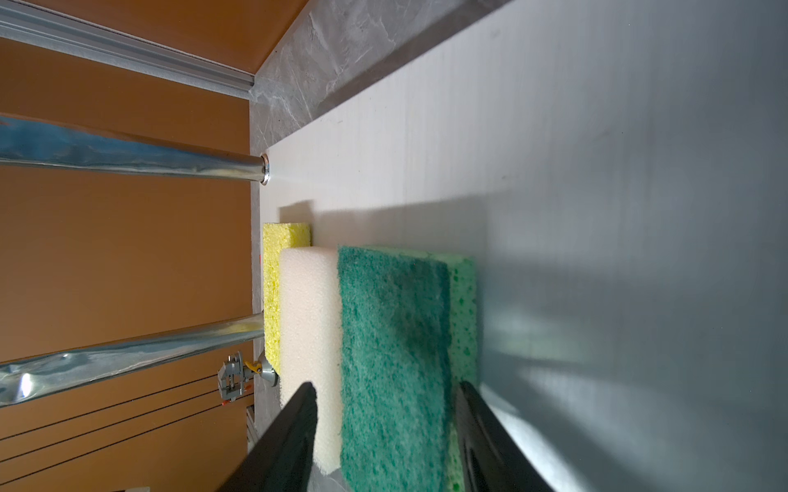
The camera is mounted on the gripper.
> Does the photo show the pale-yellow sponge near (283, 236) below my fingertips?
No.
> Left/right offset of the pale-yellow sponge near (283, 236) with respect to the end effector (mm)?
81 millimetres to the left, approximately.
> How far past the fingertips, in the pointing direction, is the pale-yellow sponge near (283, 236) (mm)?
Approximately 129 millimetres.
